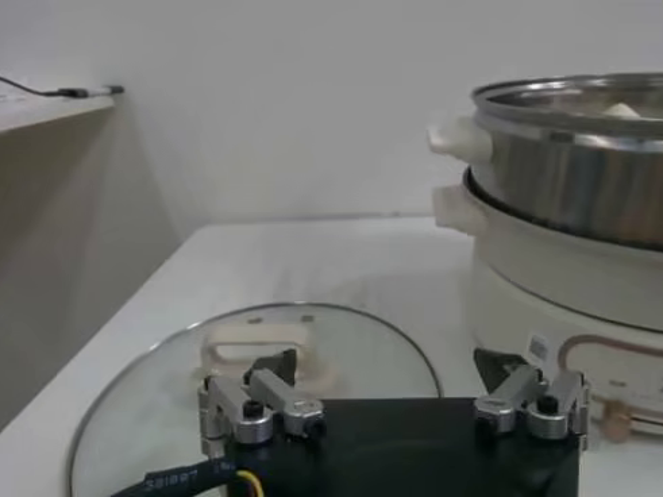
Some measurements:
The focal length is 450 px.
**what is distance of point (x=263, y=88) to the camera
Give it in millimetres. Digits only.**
684

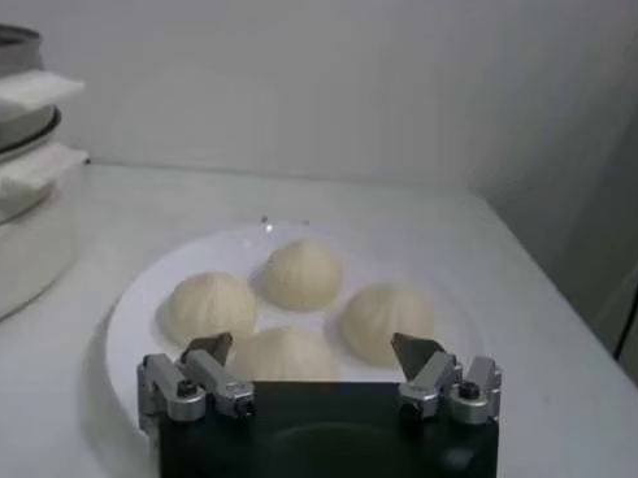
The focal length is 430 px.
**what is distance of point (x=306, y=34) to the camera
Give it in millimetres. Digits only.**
595

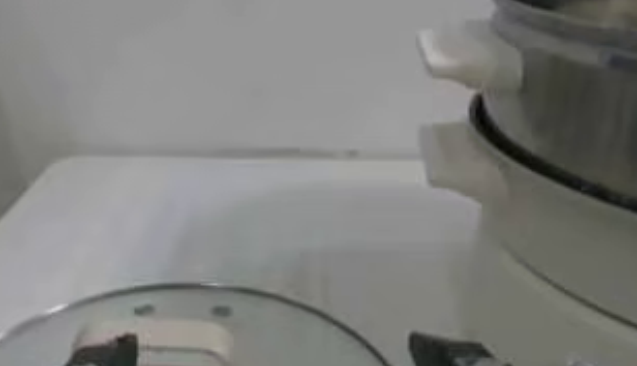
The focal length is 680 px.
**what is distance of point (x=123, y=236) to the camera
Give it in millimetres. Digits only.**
580

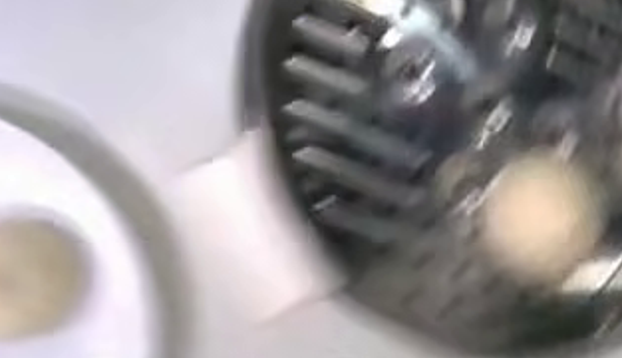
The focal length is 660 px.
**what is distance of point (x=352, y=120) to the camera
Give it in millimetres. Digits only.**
383

